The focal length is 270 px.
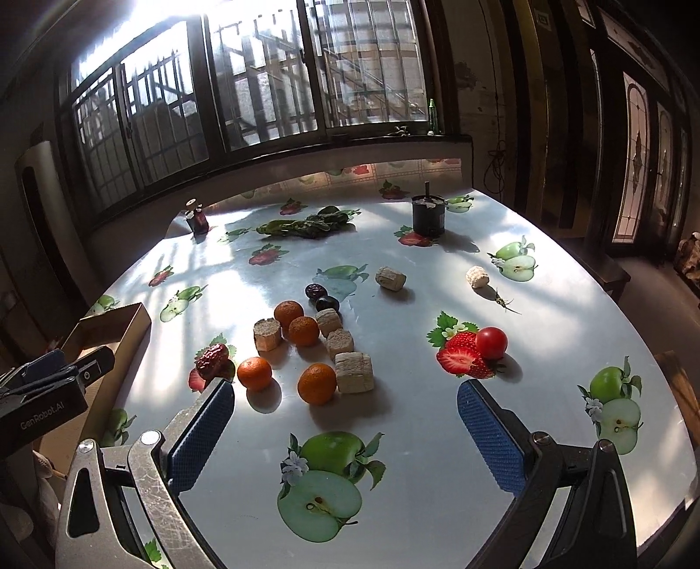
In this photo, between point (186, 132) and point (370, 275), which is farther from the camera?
point (186, 132)

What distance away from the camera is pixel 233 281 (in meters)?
0.406

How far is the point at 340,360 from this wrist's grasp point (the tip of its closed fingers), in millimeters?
88

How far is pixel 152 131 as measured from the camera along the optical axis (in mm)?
1146

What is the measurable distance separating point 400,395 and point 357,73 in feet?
4.894

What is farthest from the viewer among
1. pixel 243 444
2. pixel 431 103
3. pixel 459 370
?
pixel 431 103

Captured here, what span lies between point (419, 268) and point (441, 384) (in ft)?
0.621

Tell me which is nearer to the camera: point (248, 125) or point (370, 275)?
point (370, 275)

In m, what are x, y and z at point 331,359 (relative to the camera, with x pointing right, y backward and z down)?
(-0.013, -0.254, 0.055)

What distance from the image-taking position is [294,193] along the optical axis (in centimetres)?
68.6

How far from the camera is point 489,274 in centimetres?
32.8

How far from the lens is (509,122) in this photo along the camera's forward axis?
3.214ft

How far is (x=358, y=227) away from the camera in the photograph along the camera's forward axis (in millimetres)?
503

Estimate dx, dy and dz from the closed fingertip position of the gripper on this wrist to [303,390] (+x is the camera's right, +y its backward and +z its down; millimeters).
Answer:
(-35, -74, 33)

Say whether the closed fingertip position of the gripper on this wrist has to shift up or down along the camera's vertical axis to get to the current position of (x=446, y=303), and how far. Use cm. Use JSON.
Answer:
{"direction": "up", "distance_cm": 3.6}

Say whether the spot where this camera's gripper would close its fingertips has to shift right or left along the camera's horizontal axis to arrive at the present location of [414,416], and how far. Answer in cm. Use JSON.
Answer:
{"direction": "right", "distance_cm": 5.3}

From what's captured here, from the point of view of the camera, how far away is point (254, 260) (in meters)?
0.454

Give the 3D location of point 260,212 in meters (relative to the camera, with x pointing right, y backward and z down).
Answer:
(-0.238, -0.694, -0.252)

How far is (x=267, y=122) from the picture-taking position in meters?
1.181

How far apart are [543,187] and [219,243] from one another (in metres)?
1.331

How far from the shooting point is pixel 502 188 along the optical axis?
1237 millimetres

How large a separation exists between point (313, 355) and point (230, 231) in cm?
50.0

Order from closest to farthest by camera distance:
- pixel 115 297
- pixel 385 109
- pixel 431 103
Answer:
pixel 115 297
pixel 431 103
pixel 385 109

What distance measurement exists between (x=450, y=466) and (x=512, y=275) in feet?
0.878

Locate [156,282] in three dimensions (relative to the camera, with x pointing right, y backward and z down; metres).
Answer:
(-0.401, -0.467, -0.041)

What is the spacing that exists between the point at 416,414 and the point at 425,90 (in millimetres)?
1516

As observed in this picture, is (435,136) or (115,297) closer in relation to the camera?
(115,297)
